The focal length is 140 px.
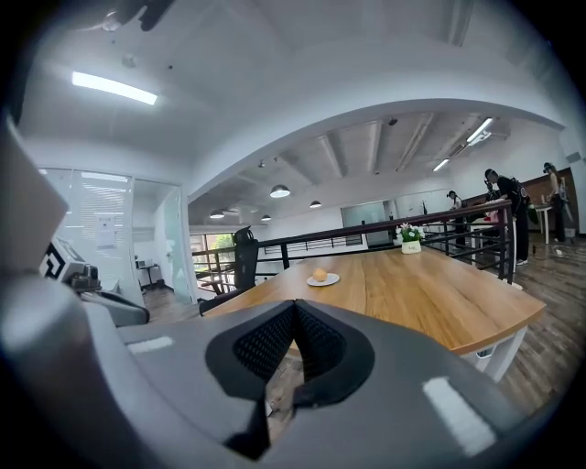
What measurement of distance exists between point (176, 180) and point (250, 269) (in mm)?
2577

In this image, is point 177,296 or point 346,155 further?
point 346,155

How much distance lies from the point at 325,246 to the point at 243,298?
20.505ft

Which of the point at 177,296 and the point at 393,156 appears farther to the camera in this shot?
the point at 393,156

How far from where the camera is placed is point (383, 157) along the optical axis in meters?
4.07

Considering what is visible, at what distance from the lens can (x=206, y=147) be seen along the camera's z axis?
220.7 cm

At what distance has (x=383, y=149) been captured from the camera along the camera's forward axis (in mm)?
3669

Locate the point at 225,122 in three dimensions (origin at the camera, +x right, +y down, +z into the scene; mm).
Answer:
(-1209, -1941, 1899)

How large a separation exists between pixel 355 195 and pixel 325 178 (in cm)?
150.6

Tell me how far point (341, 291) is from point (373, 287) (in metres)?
0.12

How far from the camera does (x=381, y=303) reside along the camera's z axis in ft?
1.11

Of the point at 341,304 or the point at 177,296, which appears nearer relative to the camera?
the point at 341,304

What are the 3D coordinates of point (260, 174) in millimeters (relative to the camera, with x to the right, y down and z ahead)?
(-1248, -2136, 4785)

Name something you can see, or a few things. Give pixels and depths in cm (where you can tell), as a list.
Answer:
- black railing (457, 223)
- food (320, 274): 60.4 cm

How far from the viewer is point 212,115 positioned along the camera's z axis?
5.704 ft

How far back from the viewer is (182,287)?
2.28 metres

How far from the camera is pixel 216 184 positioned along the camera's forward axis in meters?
2.26

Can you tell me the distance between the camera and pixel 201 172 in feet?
7.34
